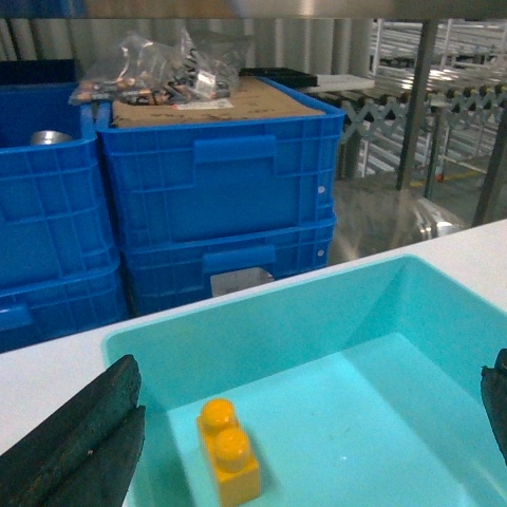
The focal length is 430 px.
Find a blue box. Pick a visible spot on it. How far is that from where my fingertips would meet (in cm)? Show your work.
Where the fingertips would meet: at (317, 361), depth ≈ 10.0 cm
Blue box: at (196, 182), depth ≈ 54.6 cm
Ahead = object depth - fingertip depth = 54.6 - 10.0 = 44.6 cm
Right of the fingertips ≈ -11.5 cm
Down from the fingertips ≈ -12.9 cm
Total distance = √(ahead² + right² + down²) = √(44.6² + (-11.5)² + (-12.9)²) = 47.8 cm
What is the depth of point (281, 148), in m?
0.562
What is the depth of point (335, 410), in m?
0.392
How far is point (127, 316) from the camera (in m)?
0.605
